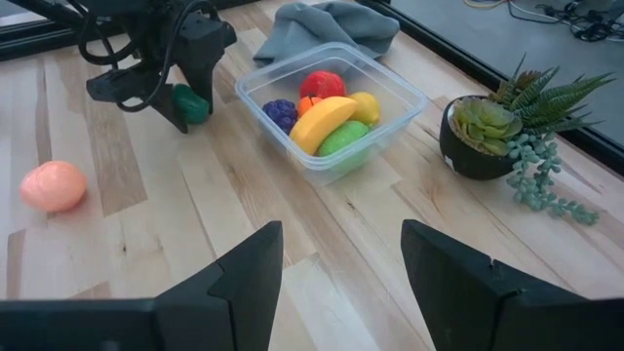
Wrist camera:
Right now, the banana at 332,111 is 24.0 centimeters from the gripper tips.
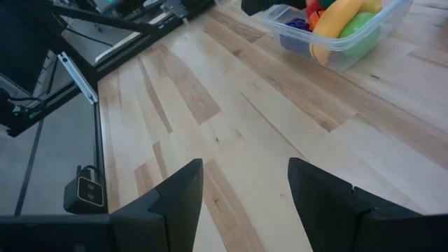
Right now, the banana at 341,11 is 29.8 centimeters from the gripper tips.
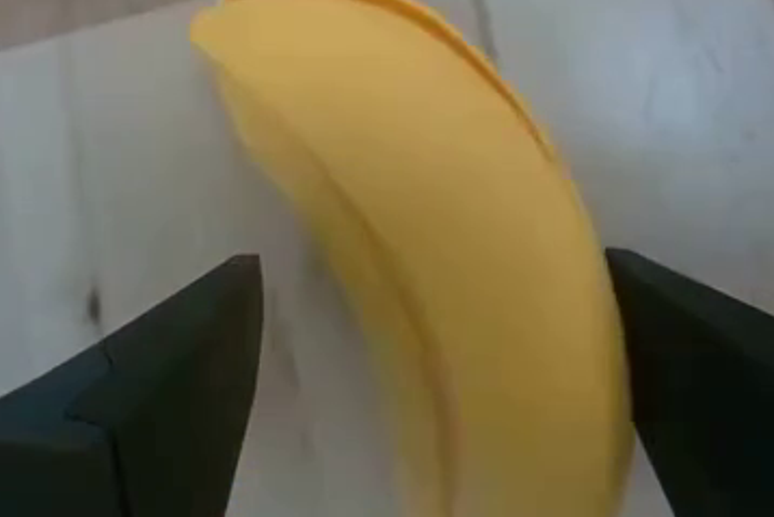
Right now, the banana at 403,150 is 2.8 centimeters from the gripper tips.
